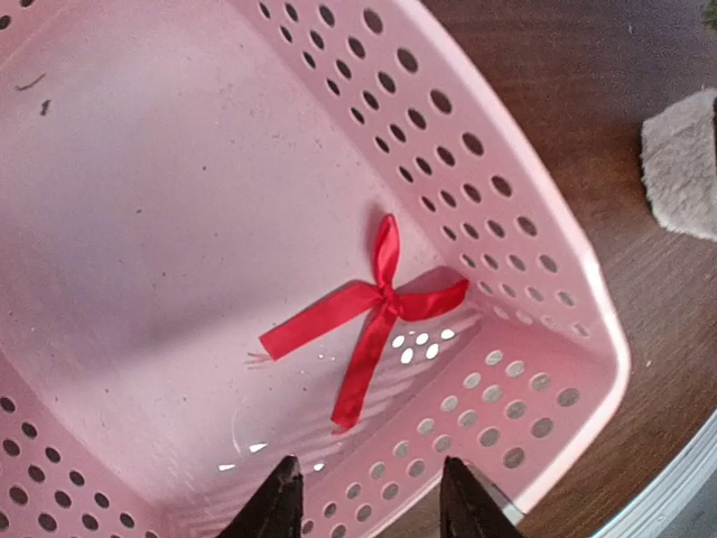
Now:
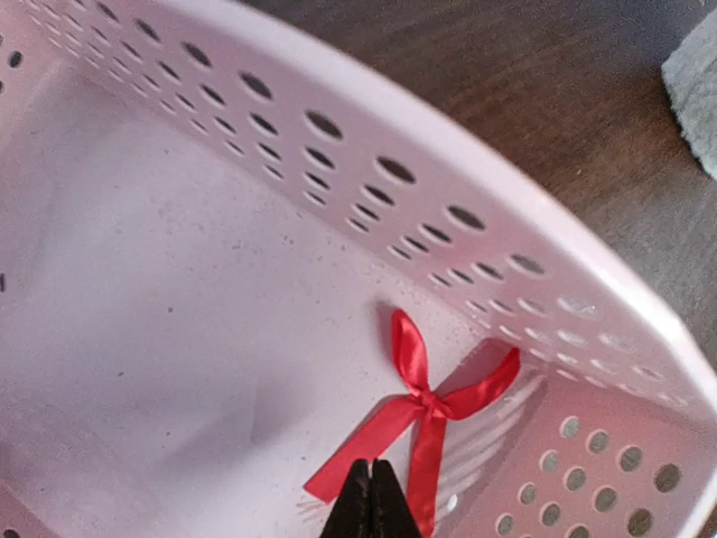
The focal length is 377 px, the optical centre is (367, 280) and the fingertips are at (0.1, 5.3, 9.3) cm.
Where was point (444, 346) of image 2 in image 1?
[410, 263]
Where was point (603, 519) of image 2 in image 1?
[512, 424]
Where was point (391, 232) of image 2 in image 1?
[406, 151]
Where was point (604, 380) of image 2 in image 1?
[531, 314]
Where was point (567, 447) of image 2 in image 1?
[490, 371]
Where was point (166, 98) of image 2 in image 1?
out of view
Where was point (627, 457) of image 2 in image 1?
[539, 381]
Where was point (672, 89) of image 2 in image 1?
[646, 141]
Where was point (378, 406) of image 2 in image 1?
[346, 285]
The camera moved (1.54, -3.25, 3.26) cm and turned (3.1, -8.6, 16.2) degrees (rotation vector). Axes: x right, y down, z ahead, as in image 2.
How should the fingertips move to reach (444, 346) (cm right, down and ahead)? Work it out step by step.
In image 1: (410, 263)
Lens distortion: small
With the camera's turn undone = (410, 263) rotated by (-3.1, 8.6, -16.2) degrees = (464, 263)
Disparity in y = 263 - 346 = -83 px
Pixels from centre = 263 - 280 = -17 px
Depth = (focal length · move down - pixels from centre · move ahead) / disparity = (377 · (-3.25) - (-17) · 3.26) / (-83) = (-1225.25 - (-55.42)) / (-83) = -1169.83 / (-83) = 14.1 cm
Right of the camera = (x - centre x) · depth / focal length = (444 - 367) · 14.1 / 377 = 2.9 cm
Down from the camera = (y - centre y) · depth / focal length = (346 - 280) · 14.1 / 377 = 2.5 cm
From the fingertips = (right, down, depth) - fingertips = (2.9, 2.5, 14.1) - (0.1, 5.3, 9.3) = (2.8, -2.8, 4.8) cm
Would the fingertips close on that exact spot? no
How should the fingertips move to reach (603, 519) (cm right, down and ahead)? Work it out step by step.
In image 1: (512, 424)
Lens distortion: too large to triangulate
Depth by eye ≈ 8.5 cm
Right of the camera ≈ 7.3 cm
Down from the camera ≈ 7.4 cm
From the fingertips = (right, down, depth) - fingertips = (7.3, 7.4, 8.5) - (0.1, 5.3, 9.3) = (7.2, 2.1, -0.8) cm
Would the fingertips close on that exact spot? no
